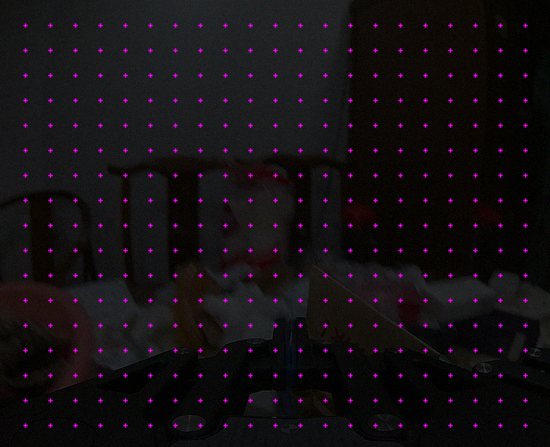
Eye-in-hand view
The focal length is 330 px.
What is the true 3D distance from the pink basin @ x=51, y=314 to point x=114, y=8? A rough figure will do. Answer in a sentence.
The pink basin @ x=51, y=314 and point x=114, y=8 sit about 136 centimetres from each other.
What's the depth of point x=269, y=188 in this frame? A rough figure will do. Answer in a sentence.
The distance from the camera to point x=269, y=188 is 53 centimetres.
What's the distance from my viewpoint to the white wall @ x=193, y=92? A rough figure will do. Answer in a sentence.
From where the picture was taken, the white wall @ x=193, y=92 is about 128 centimetres away.
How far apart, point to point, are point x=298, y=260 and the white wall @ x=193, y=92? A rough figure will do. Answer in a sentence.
As the crow flies, point x=298, y=260 to the white wall @ x=193, y=92 is 107 centimetres.
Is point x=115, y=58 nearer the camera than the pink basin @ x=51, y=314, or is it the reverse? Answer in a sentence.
Comparing point x=115, y=58 and the pink basin @ x=51, y=314, the smaller distance from the camera belongs to the pink basin @ x=51, y=314.
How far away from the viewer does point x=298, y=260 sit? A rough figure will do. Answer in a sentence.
Measured from the camera, point x=298, y=260 is 46 centimetres away.
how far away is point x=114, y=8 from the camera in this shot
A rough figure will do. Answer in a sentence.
Point x=114, y=8 is at a depth of 110 centimetres.
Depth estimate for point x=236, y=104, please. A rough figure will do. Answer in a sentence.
Relative to the camera, point x=236, y=104 sits at a depth of 134 centimetres.
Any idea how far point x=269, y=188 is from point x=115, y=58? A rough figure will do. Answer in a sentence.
Point x=115, y=58 lies at a distance from point x=269, y=188 of about 112 centimetres.
